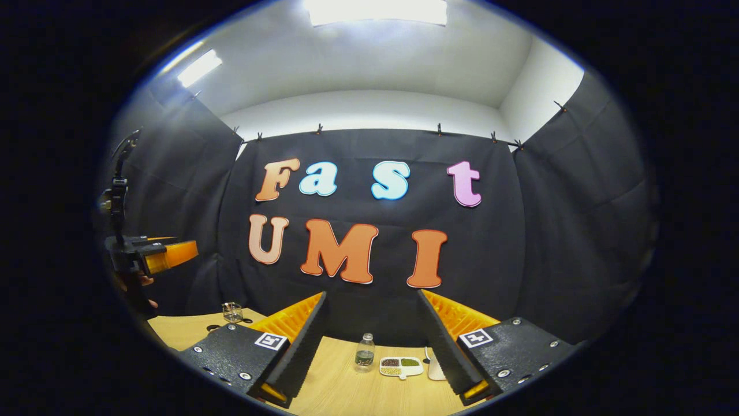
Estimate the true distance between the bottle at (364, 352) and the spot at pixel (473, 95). about 103.4 inches
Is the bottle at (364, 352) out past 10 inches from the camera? yes
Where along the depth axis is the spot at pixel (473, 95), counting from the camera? about 59.2 inches
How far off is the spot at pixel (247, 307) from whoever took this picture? about 30.9 inches
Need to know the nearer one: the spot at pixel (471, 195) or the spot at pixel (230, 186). the spot at pixel (471, 195)
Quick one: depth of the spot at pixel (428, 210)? about 29.2 inches
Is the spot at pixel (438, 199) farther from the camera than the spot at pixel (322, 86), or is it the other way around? the spot at pixel (322, 86)
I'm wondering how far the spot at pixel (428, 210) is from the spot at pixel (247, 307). about 46.6 inches
